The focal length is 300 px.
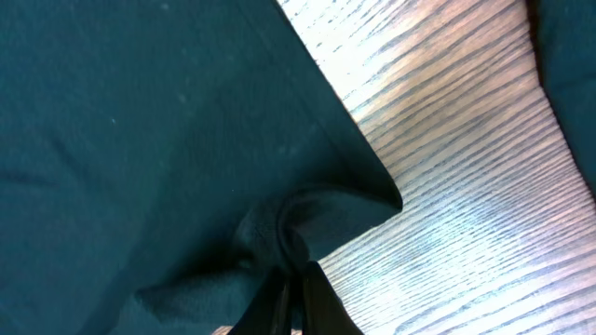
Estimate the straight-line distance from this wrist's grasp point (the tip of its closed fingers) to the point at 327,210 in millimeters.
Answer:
99

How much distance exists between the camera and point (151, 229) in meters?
0.228

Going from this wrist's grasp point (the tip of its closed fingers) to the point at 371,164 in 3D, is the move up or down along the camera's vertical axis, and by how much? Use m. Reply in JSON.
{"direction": "up", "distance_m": 0.036}

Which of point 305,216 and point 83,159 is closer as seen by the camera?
point 305,216

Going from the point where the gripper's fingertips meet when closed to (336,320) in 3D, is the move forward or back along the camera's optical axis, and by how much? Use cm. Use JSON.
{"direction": "back", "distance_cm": 3.7}

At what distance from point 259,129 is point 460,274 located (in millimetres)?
158

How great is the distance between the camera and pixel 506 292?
188mm

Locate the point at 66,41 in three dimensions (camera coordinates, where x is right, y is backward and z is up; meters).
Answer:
(-0.148, -0.193, 0.081)

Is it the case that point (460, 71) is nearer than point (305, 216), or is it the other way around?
point (460, 71)

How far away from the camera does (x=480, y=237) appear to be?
18.2 centimetres

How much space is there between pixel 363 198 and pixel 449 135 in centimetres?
6.1

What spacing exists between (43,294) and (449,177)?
1.120 ft

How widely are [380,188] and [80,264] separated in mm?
250

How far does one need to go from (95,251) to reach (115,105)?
0.125 m

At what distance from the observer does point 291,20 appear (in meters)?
0.171

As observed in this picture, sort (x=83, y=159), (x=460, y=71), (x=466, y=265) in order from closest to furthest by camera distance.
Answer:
(x=460, y=71)
(x=466, y=265)
(x=83, y=159)

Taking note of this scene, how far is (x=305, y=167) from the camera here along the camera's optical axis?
0.194 m

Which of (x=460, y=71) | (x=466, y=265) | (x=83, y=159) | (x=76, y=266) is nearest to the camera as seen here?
(x=460, y=71)

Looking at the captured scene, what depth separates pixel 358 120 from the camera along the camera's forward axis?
0.178 meters

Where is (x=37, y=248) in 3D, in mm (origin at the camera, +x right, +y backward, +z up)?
(-216, -250, -69)

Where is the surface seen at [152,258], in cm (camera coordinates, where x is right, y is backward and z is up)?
(-11.3, -23.7, -7.3)

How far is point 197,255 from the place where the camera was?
228 mm

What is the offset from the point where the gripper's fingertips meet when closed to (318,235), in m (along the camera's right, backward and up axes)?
(0.015, -0.103, -0.011)

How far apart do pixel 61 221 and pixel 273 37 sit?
0.720 feet

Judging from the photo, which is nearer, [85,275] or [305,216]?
[305,216]

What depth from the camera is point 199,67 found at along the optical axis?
185 millimetres

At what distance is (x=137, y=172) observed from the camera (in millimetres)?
215
